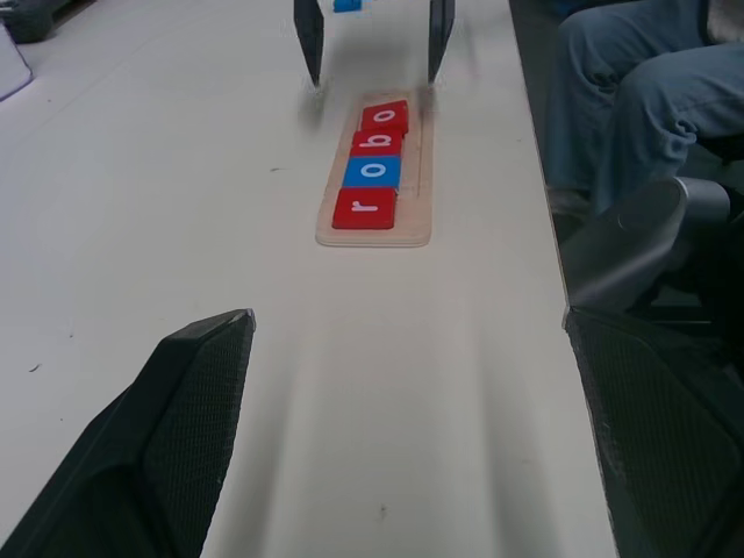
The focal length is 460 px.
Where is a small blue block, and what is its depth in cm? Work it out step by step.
Location: (365, 171)
Endpoints: (347, 171), (400, 172)
Size in pixels = sqrt((400 - 347)**2 + (172 - 171)**2) = 53 px
Real size ~ 3.0 cm
Depth = focal length * real size / size in pixels = 460 * 3.0 / 53 = 26.0 cm
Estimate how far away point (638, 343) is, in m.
0.075
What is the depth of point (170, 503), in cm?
6.3
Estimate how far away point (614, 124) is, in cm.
87.3
